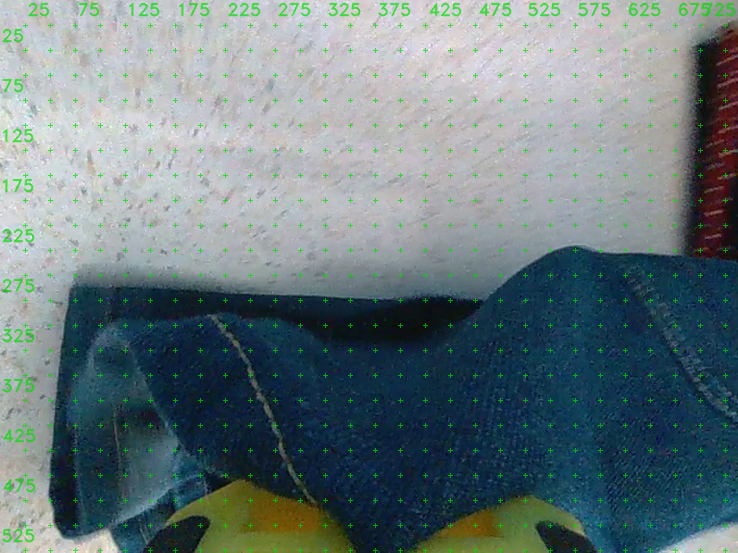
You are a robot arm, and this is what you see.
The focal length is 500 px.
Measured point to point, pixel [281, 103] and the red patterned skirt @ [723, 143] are 34.2 cm apart.
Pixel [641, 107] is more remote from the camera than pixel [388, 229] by 10.4 cm.
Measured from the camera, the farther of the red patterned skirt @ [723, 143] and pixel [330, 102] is the red patterned skirt @ [723, 143].
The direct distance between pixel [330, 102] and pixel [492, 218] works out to 12.0 cm.
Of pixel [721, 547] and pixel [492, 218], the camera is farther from pixel [721, 547].
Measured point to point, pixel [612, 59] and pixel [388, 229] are 22.7 cm apart.
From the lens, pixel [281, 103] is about 24.1 cm away.
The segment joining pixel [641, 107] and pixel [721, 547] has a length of 38.4 cm.
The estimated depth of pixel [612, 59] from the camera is 35.8 cm.
